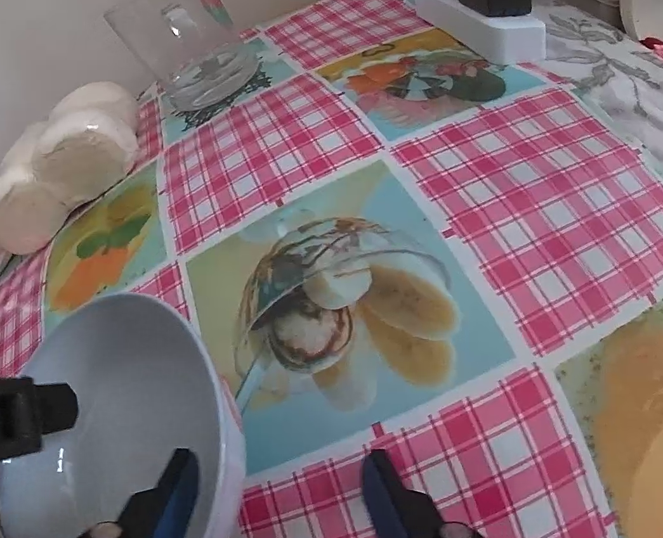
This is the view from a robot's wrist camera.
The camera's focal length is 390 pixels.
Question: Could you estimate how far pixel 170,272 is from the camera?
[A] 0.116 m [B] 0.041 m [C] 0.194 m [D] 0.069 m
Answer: [C]

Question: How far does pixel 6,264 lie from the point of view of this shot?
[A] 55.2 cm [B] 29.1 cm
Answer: [B]

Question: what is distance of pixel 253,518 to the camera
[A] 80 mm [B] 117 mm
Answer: [B]

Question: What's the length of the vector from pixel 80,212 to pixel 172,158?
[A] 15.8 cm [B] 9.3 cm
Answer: [B]

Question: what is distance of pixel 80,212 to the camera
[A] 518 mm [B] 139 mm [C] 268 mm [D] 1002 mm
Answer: [C]

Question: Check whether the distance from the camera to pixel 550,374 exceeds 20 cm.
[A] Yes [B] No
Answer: [B]

